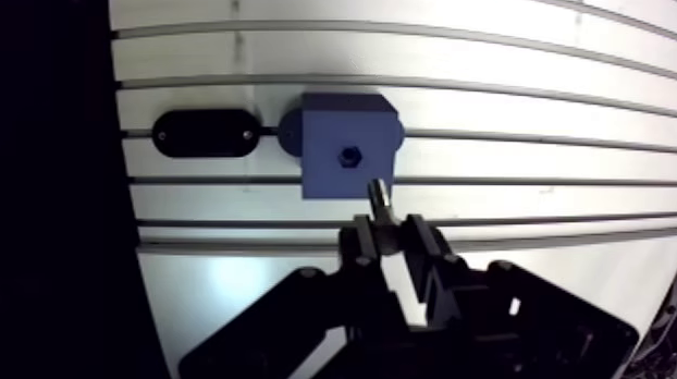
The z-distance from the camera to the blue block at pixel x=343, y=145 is 13 inches.
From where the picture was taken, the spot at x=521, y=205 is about 18 inches away.
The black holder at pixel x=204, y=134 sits 15 inches from the camera.
